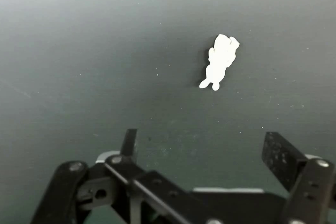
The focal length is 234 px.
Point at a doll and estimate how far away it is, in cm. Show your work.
Location: (218, 61)
Opposite edges: (212, 88), (227, 36)
Span in the image = sqrt((227 - 212)^2 + (88 - 36)^2) = 54 px
True span: about 9.3 cm
Depth = focal length * true span / span in the image = 234 * 9.3 / 54 = 40.3 cm
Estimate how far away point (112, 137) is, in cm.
51.1
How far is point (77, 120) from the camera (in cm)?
49.1
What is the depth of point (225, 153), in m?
0.524
